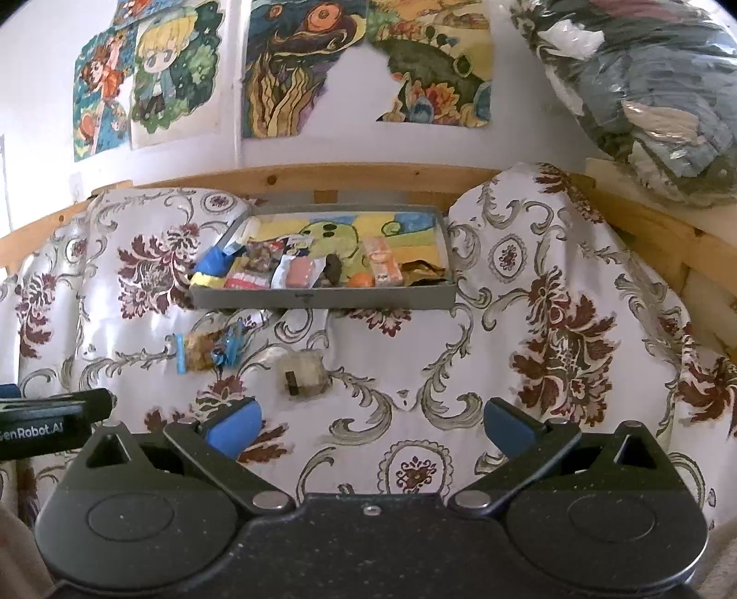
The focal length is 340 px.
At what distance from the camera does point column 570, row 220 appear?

15.3 in

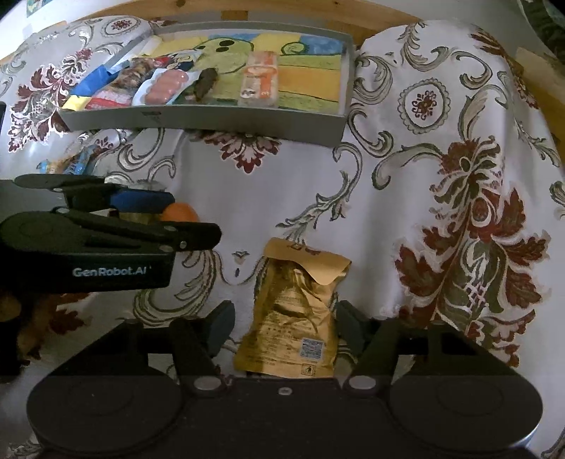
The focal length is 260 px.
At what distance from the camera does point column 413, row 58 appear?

9.5 in

